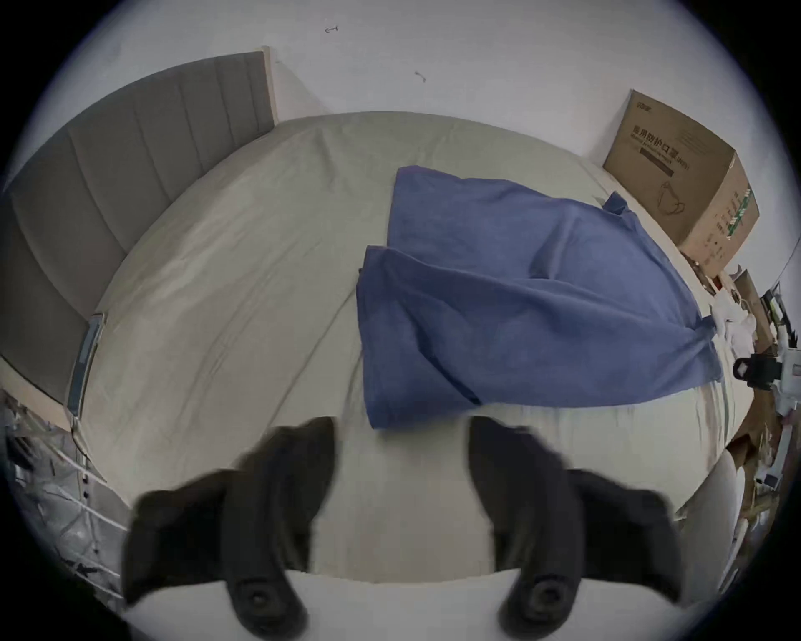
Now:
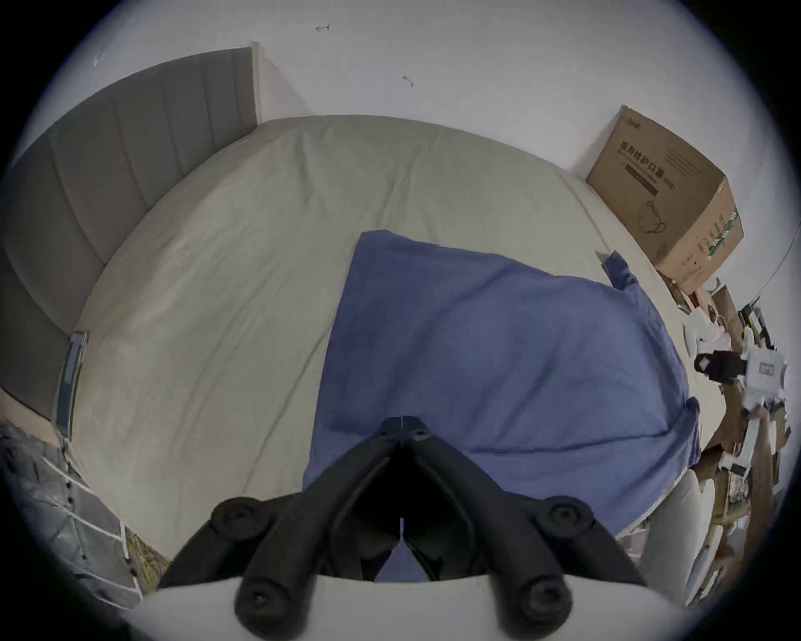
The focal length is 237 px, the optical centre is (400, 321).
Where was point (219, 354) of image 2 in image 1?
[241, 318]
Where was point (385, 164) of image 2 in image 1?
[405, 150]
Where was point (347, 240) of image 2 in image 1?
[374, 211]
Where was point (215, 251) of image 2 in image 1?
[240, 228]
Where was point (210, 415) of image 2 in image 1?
[225, 381]
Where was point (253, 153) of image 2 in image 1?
[273, 148]
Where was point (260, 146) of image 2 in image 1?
[279, 142]
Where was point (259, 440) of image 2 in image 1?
[279, 404]
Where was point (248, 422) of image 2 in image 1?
[268, 385]
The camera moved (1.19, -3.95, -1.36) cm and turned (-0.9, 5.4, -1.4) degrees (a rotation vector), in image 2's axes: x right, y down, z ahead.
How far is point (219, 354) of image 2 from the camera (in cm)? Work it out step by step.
Same point in image 1: (241, 318)
Lens distortion: too large to triangulate
Depth by eye ≈ 17.6 cm
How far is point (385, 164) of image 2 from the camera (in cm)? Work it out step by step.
Same point in image 1: (405, 150)
Lens distortion: too large to triangulate
Depth by eye ≈ 40.5 cm
